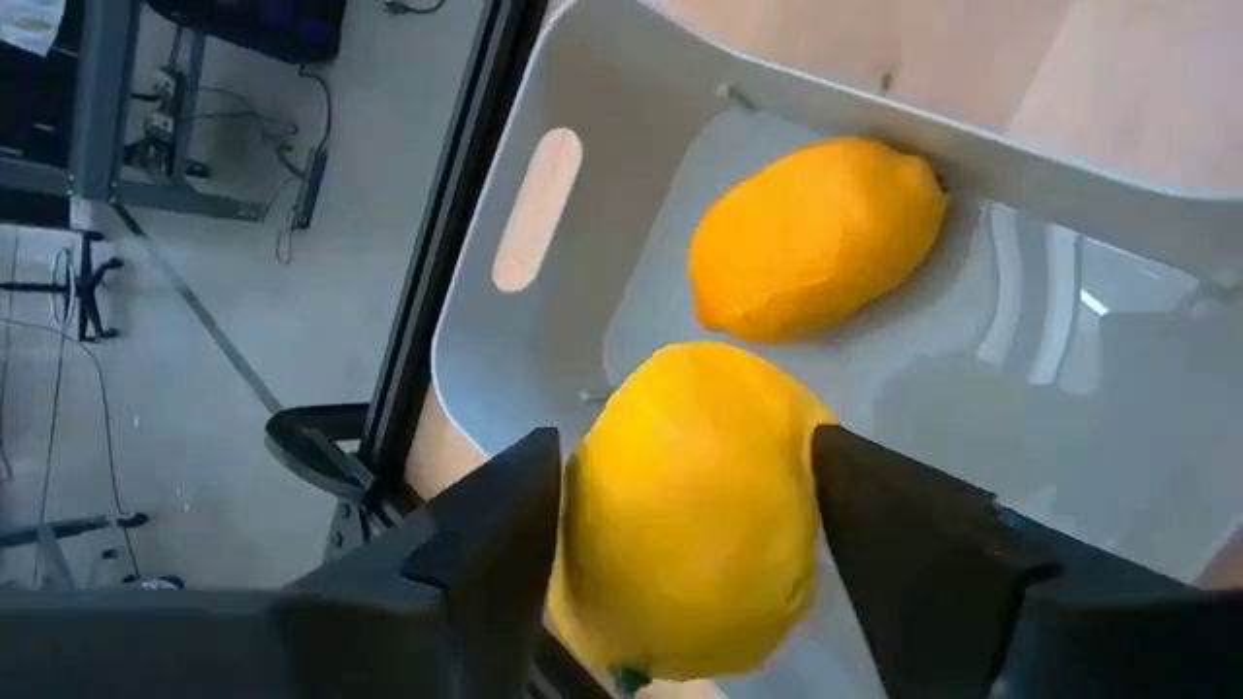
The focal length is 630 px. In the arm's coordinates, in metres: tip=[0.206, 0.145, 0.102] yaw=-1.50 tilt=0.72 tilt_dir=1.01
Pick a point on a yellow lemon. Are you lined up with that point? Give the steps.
Yellow lemon: at (692, 509)
Where the gripper would land if it went straight down: (684, 465)
Error right in the image ≈ 0.010 m
Error up in the image ≈ -0.004 m
Image right, in the arm's axes = (cos(yaw), sin(yaw)) = (cos(-1.50), sin(-1.50)) = (0.071, -0.997)
Image up, in the arm's axes = (-sin(yaw), cos(yaw)) = (0.997, 0.071)
Move = error right × image right + error up × image up = 0.010 × (0.071, -0.997) + (-0.004) × (0.997, 0.071) = (-0.003, -0.010) m
Target = tip + move = (0.206, 0.145) + (-0.003, -0.010) = (0.203, 0.135) m
Distance to move = √((-0.003)² + (-0.010)²) = 0.010 m
Lined up (within 0.02 m)? 0.010 < 0.02, so yes
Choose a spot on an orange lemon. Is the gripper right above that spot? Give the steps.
Orange lemon: at (816, 232)
Where the gripper would land if it went straight down: (684, 465)
Error right in the image ≈ 0.001 m
Error up in the image ≈ 0.056 m
Image right, in the arm's axes = (cos(yaw), sin(yaw)) = (cos(-1.50), sin(-1.50)) = (0.071, -0.997)
Image up, in the arm's axes = (-sin(yaw), cos(yaw)) = (0.997, 0.071)
Move = error right × image right + error up × image up = 0.001 × (0.071, -0.997) + 0.056 × (0.997, 0.071) = (0.056, 0.003) m
Target = tip + move = (0.206, 0.145) + (0.056, 0.003) = (0.262, 0.148) m
Distance to move = √(0.056² + 0.003²) = 0.056 m
Lined up (within 0.02 m)? 0.056 ≥ 0.02, so no
